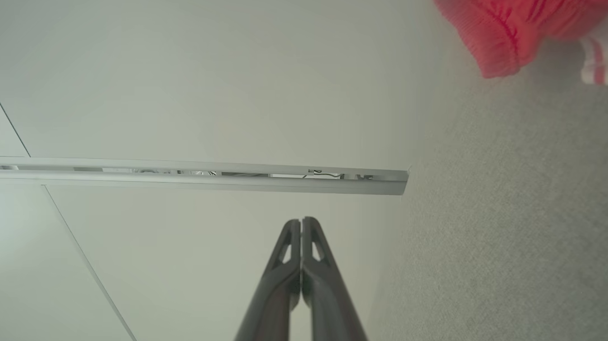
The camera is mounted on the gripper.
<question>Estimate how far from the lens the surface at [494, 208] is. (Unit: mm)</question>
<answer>Approximately 215 millimetres</answer>
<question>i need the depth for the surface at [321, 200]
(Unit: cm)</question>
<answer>Approximately 76.5 centimetres</answer>
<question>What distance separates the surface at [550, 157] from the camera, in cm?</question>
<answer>Approximately 17.1 centimetres</answer>
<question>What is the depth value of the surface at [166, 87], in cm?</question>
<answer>Approximately 64.7 centimetres</answer>
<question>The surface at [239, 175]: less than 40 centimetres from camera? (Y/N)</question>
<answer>N</answer>
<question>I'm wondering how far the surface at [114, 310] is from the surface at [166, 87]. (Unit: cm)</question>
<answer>Approximately 96.1 centimetres</answer>
